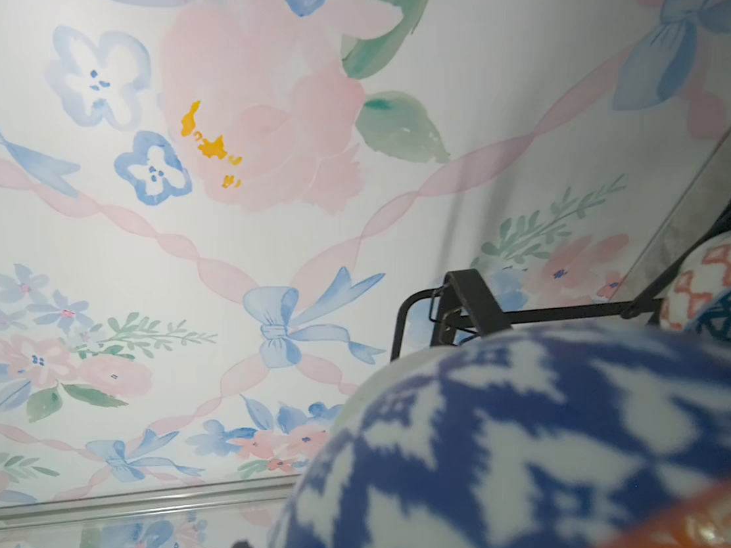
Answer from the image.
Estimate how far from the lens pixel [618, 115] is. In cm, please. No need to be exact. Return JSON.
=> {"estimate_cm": 41}
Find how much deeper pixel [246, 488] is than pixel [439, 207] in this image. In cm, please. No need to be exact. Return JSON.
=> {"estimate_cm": 31}
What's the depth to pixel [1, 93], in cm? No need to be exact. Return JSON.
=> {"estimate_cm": 28}
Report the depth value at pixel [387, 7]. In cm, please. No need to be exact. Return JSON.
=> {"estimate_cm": 31}
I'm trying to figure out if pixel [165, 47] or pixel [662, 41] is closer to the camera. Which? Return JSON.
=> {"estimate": "pixel [165, 47]"}
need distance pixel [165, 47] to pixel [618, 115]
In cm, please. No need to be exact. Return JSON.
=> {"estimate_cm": 35}
